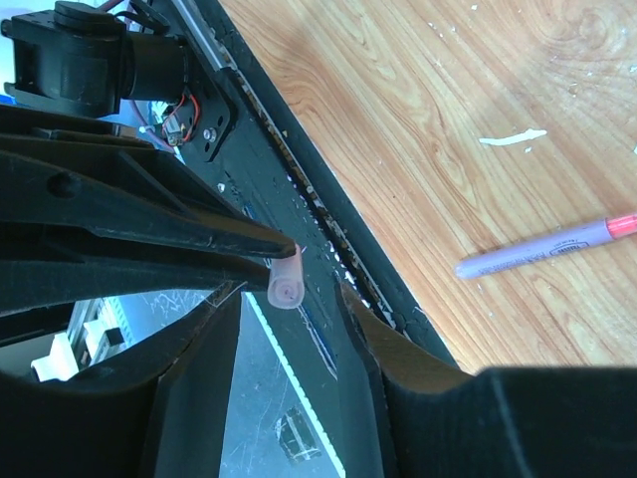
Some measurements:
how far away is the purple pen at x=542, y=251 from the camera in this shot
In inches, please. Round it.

9

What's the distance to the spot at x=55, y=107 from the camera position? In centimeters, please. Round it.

34

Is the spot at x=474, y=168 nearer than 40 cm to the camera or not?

yes

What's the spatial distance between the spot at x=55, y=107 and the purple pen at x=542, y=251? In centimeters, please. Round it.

37

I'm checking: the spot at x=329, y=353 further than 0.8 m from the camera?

no

